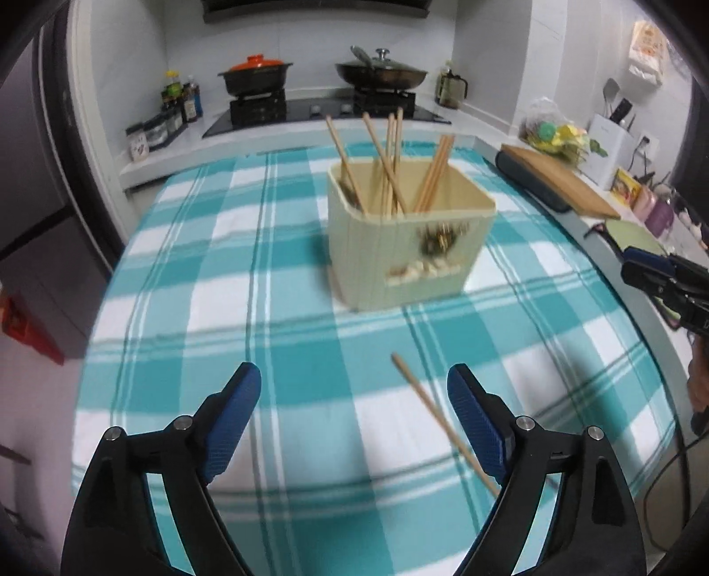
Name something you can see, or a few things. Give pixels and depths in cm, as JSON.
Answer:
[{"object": "checked tablecloth", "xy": [221, 275], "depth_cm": 32.6}, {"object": "cream utensil holder", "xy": [399, 247], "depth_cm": 23.2}]

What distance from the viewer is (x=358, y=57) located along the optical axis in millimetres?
492

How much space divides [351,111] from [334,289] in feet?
2.109

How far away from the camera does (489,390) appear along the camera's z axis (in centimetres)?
23.9

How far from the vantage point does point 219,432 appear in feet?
0.231

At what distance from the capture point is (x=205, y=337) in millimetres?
267

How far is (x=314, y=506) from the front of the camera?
0.170 metres

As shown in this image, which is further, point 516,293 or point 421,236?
point 516,293

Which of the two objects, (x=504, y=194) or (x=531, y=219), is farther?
(x=504, y=194)

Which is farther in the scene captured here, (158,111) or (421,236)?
(158,111)

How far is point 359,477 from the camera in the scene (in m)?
0.188

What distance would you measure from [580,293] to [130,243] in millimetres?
783

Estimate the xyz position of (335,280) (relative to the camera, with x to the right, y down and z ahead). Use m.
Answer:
(-0.020, -0.016, 0.328)

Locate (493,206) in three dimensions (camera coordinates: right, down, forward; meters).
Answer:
(0.144, -0.088, 0.243)

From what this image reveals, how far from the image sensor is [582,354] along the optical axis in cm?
26.0

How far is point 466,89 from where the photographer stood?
853 millimetres

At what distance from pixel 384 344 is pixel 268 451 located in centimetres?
15.4

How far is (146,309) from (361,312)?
0.913 ft
